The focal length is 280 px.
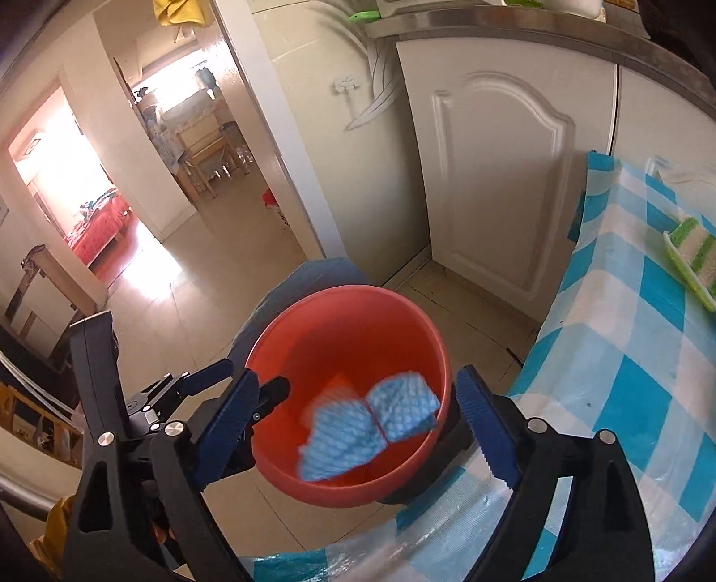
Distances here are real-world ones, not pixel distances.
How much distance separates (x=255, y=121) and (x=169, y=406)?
0.474m

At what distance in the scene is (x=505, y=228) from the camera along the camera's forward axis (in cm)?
51.9

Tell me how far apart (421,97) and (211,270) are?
135.3 centimetres

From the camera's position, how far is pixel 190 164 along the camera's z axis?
1787mm

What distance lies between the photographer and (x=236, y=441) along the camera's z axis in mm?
79

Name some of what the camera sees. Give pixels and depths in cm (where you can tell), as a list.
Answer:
- smooth round pink bin (430, 340): 25.5 cm
- table (627, 358)
- green-striped packet (692, 258)
- red bin (349, 488): 17.8 cm
- blue foam netting (363, 425)

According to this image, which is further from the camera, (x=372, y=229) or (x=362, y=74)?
(x=372, y=229)

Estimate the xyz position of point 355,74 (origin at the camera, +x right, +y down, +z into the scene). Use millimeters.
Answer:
(-8, -468, 443)

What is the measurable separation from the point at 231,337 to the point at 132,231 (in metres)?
2.800

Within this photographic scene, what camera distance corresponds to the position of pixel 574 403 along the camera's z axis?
10.7cm

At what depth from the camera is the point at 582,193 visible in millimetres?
316

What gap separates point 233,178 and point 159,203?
736 mm

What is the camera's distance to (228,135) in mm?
1875

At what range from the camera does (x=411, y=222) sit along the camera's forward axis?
2.659ft

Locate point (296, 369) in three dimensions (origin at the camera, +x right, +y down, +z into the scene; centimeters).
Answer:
(-8.2, 9.4, 34.1)

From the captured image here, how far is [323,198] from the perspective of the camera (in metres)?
0.536

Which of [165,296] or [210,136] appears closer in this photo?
[165,296]

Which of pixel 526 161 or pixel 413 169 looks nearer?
pixel 526 161
